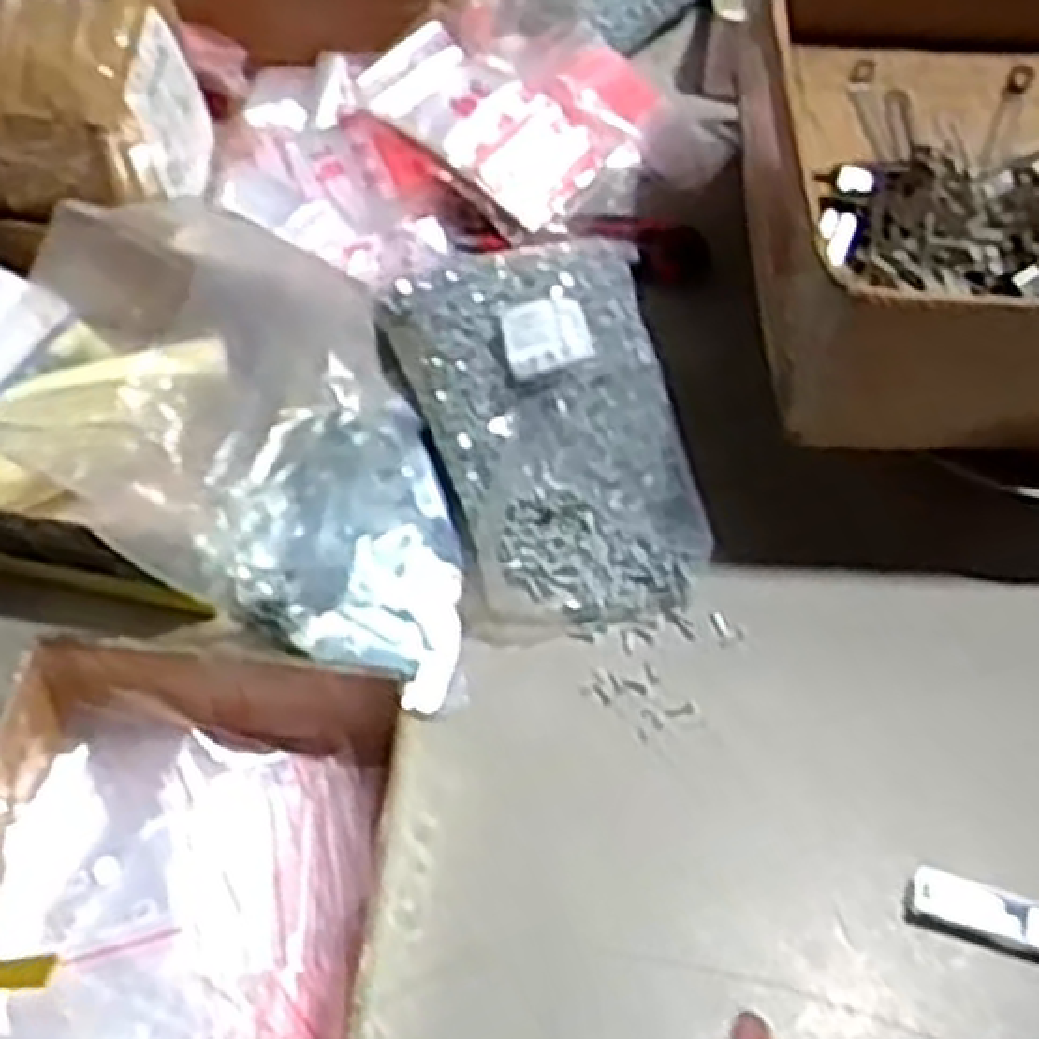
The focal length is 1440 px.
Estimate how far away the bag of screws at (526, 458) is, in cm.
77.7
